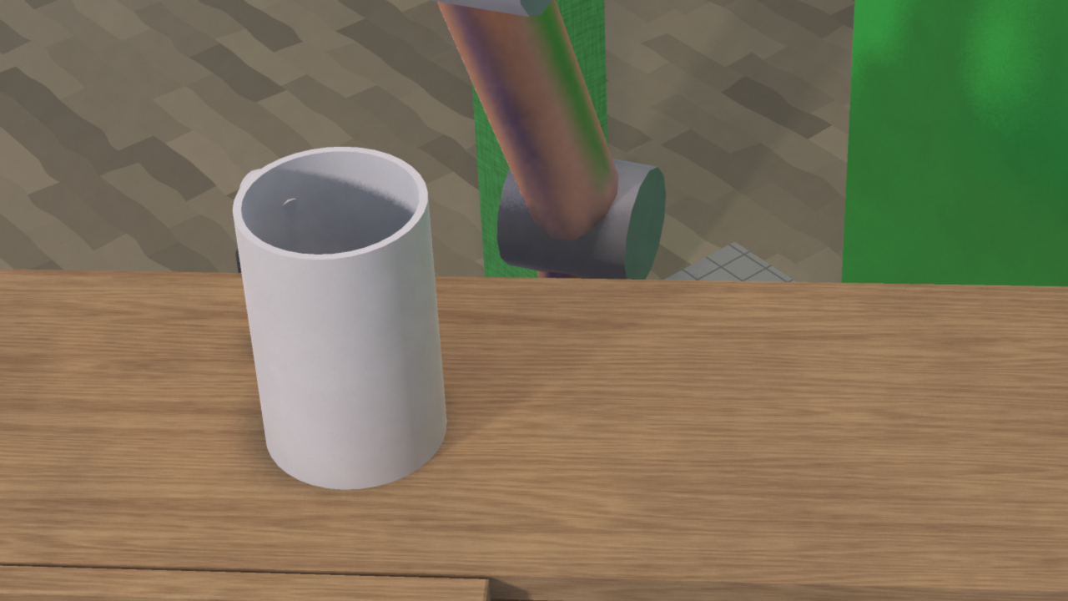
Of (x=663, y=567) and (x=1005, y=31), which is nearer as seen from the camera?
(x=663, y=567)

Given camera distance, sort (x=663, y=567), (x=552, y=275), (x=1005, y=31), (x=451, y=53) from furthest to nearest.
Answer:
1. (x=451, y=53)
2. (x=1005, y=31)
3. (x=552, y=275)
4. (x=663, y=567)

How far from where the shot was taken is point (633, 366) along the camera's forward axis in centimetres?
93.8

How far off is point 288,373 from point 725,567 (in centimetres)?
17.2

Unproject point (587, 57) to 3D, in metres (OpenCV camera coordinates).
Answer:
(0.053, -0.239, 2.331)

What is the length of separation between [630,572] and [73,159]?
2.19m

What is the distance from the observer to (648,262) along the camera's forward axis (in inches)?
45.31

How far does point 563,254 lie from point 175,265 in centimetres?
168.6

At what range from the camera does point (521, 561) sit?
2.798 ft

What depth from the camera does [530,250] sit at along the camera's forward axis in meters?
1.13

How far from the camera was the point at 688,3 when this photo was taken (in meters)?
3.17

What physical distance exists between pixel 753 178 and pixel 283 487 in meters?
2.00

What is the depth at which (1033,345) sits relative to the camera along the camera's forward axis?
0.94 m

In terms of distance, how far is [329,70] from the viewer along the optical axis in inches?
121.18

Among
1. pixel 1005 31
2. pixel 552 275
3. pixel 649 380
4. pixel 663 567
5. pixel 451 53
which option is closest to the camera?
pixel 663 567

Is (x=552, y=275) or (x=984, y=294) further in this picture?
(x=552, y=275)

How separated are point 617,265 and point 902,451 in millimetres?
255

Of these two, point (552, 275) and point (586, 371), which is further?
point (552, 275)

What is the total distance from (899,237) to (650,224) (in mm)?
326

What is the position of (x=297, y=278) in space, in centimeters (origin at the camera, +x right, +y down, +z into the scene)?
(-8.3, -0.8, 82.9)

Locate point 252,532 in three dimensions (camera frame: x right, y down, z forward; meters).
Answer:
(-0.103, 0.085, 0.871)

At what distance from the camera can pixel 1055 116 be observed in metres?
1.27

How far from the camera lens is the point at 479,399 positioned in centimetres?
92.6
